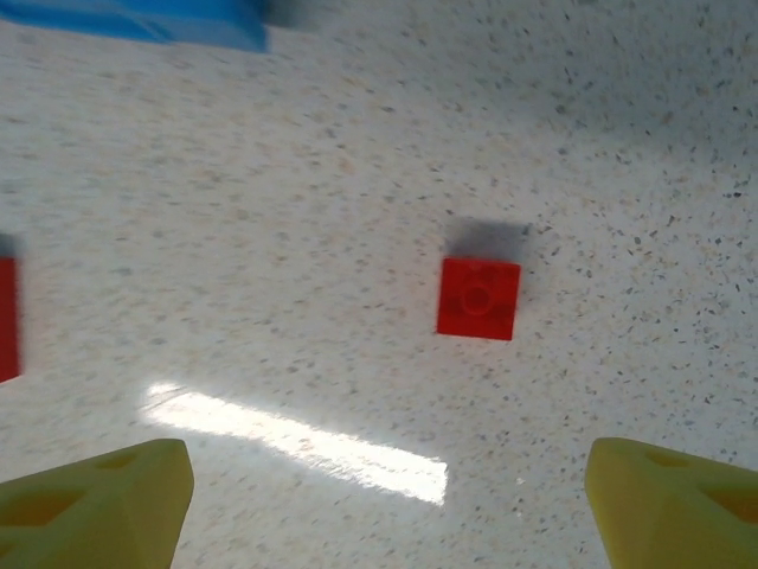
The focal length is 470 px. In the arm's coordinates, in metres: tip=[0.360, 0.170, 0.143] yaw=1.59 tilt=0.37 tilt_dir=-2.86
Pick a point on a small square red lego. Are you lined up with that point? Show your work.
Small square red lego: pixel (477, 289)
Going straight down, the gripper lands at: (414, 335)
Offset right in the picture: about 0.027 m
Offset up in the picture: about 0.023 m
Picture right, in the arm's axes = (cos(yaw), sin(yaw)) = (cos(1.59), sin(1.59)) = (-0.019, 1.000)
Picture up, in the arm's axes = (-sin(yaw), cos(yaw)) = (-1.000, -0.019)
Move = offset right * picture right + offset up * picture up = 0.027 * (-0.019, 1.000) + 0.023 * (-1.000, -0.019) = (-0.024, 0.027) m
Goal = tip + move = (0.360, 0.170) + (-0.024, 0.027) = (0.336, 0.197) m
Distance to move = sqrt((-0.024)^2 + 0.027^2) = 0.036 m
Lined up (within 0.02 m)? 0.036 >= 0.02, so no
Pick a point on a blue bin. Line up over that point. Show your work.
Blue bin: pixel (214, 23)
Going straight down, the gripper lands at: (414, 335)
Offset right in the picture: about -0.064 m
Offset up in the picture: about 0.118 m
Picture right, in the arm's axes = (cos(yaw), sin(yaw)) = (cos(1.59), sin(1.59)) = (-0.019, 1.000)
Picture up, in the arm's axes = (-sin(yaw), cos(yaw)) = (-1.000, -0.019)
Move = offset right * picture right + offset up * picture up = -0.064 * (-0.019, 1.000) + 0.118 * (-1.000, -0.019) = (-0.117, -0.066) m
Goal = tip + move = (0.360, 0.170) + (-0.117, -0.066) = (0.243, 0.104) m
Distance to move = sqrt((-0.117)^2 + (-0.066)^2) = 0.134 m
Already lined up (within 0.02 m)? 0.134 >= 0.02, so no
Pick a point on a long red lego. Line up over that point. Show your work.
Long red lego: pixel (8, 266)
Going straight down, the gripper lands at: (414, 335)
Offset right in the picture: about -0.205 m
Offset up in the picture: about 0.035 m
Picture right, in the arm's axes = (cos(yaw), sin(yaw)) = (cos(1.59), sin(1.59)) = (-0.019, 1.000)
Picture up, in the arm's axes = (-sin(yaw), cos(yaw)) = (-1.000, -0.019)
Move = offset right * picture right + offset up * picture up = -0.205 * (-0.019, 1.000) + 0.035 * (-1.000, -0.019) = (-0.031, -0.206) m
Goal = tip + move = (0.360, 0.170) + (-0.031, -0.206) = (0.329, -0.036) m
Distance to move = sqrt((-0.031)^2 + (-0.206)^2) = 0.208 m
Already lined up (within 0.02 m)? 0.208 >= 0.02, so no
